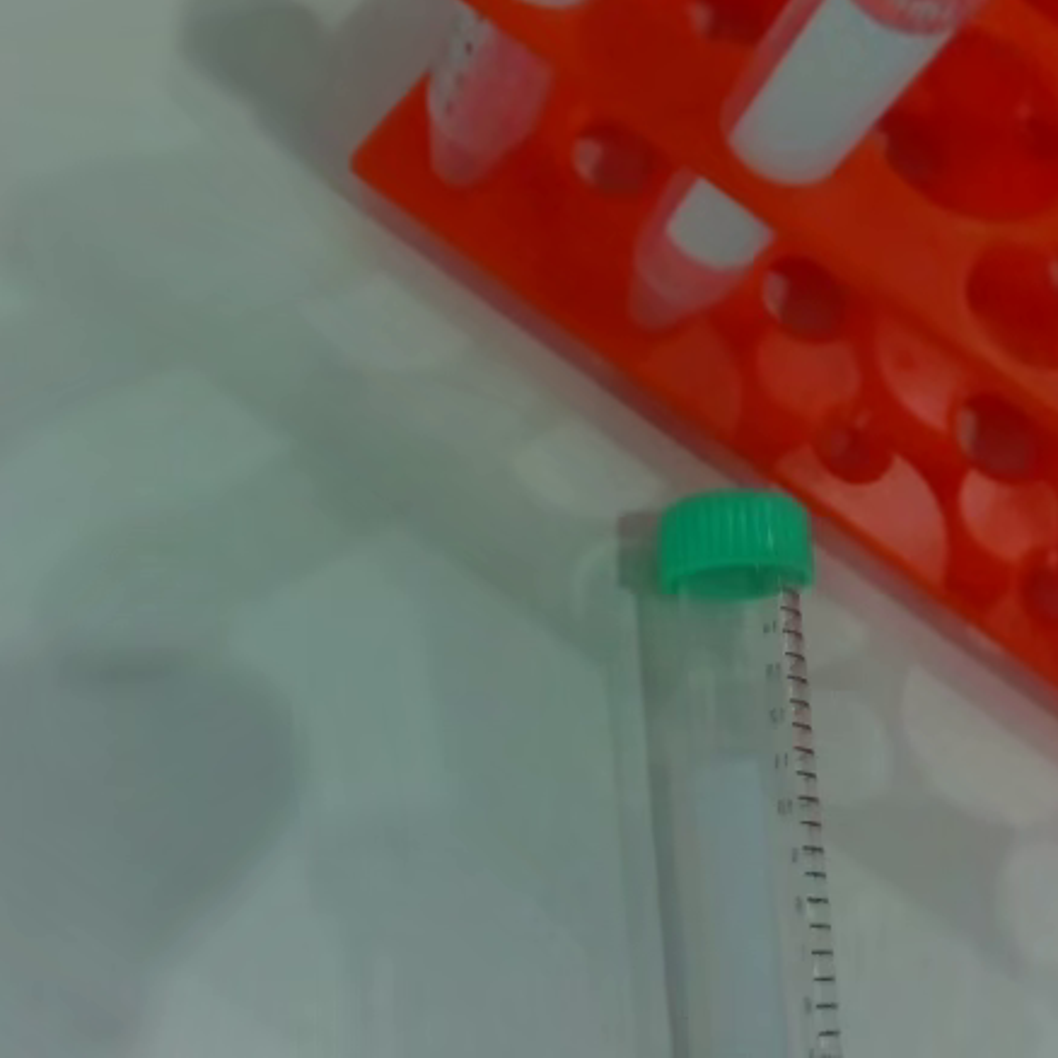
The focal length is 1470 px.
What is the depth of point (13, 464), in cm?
19.7
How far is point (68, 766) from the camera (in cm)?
18.5
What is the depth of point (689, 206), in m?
0.19
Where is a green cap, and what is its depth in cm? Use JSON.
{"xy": [730, 544], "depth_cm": 19.8}
